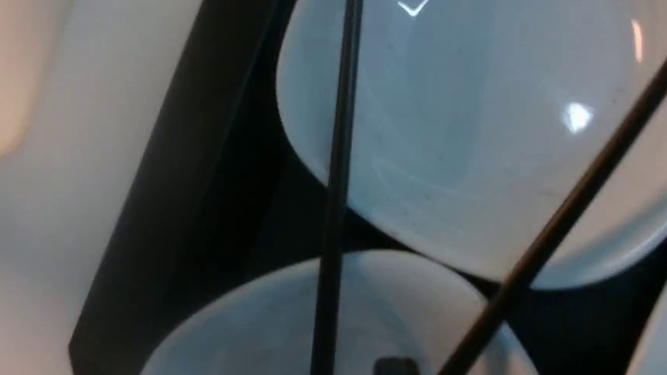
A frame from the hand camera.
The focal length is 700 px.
What's the distance from my viewpoint to the spot at [535, 286]?
Answer:
7.9 inches
Which of these two is further from the camera: the spot at [350, 272], the spot at [60, 71]?
Answer:
the spot at [60, 71]
Range to the spot at [442, 295]?
Answer:
7.8 inches
What depth does the camera see the spot at [63, 61] at?
Answer:
11.1 inches
Checking: how far is the spot at [595, 174] from the spot at [60, 71]?
Answer:
8.0 inches
How far off is the spot at [350, 272] from the spot at [554, 4]?
Answer:
4.2 inches
Guess how far the spot at [595, 174] is from the lens.
Answer:
8.1 inches
From the camera, how far is the spot at [554, 4]?
Answer:
8.8 inches
